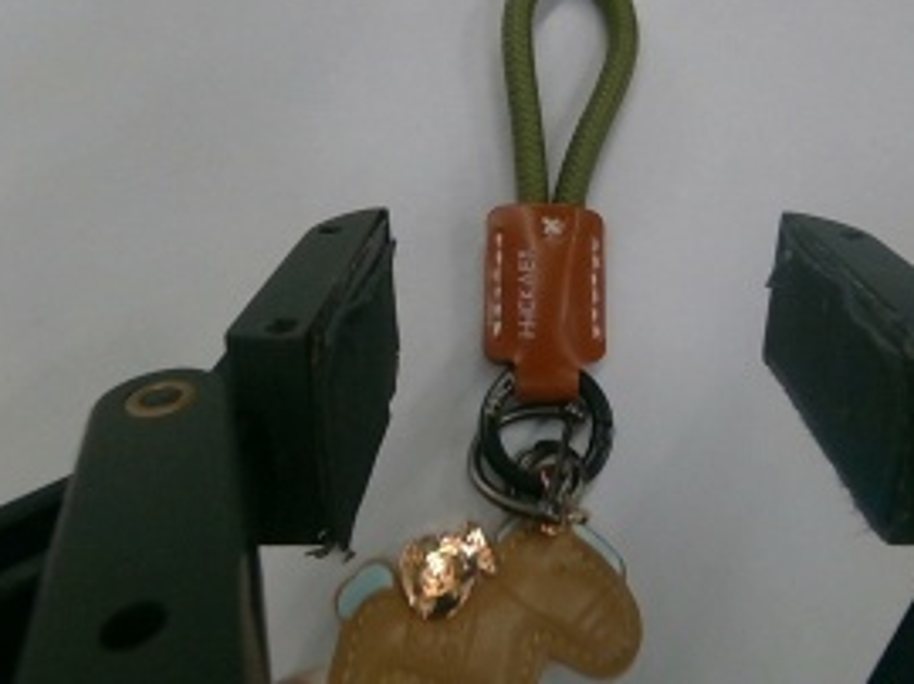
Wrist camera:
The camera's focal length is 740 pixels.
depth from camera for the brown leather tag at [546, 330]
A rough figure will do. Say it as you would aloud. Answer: fifteen centimetres
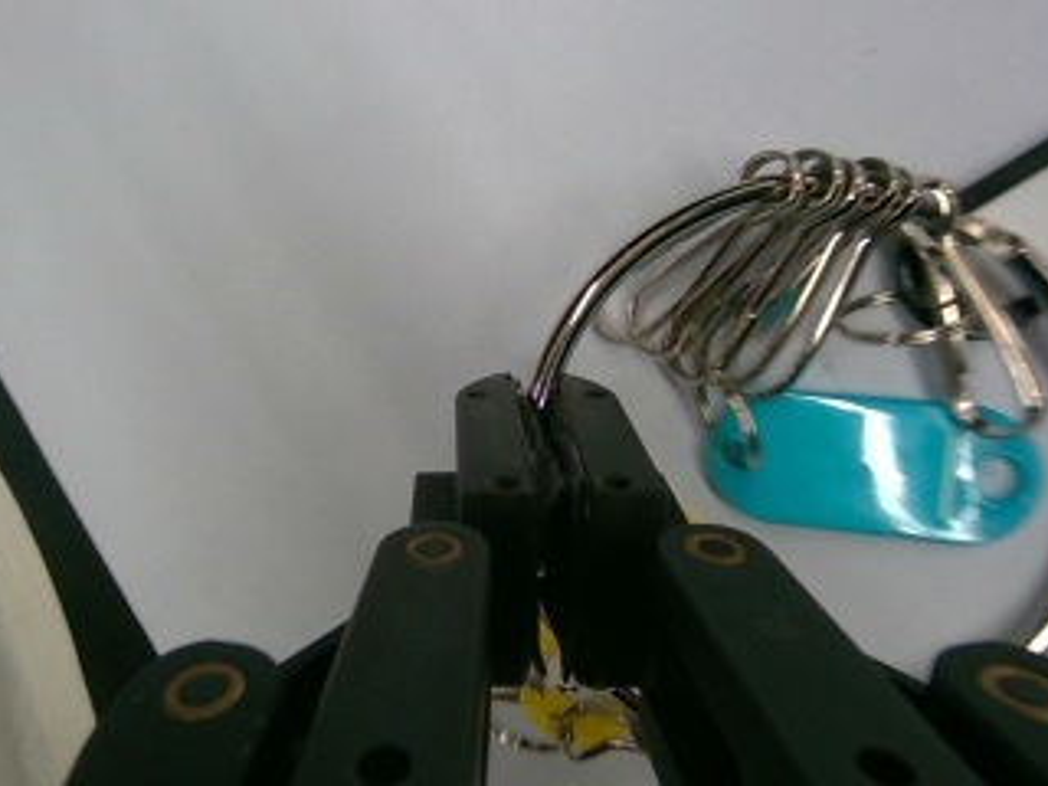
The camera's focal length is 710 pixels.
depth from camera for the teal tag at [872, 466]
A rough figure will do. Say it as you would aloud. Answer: eleven centimetres
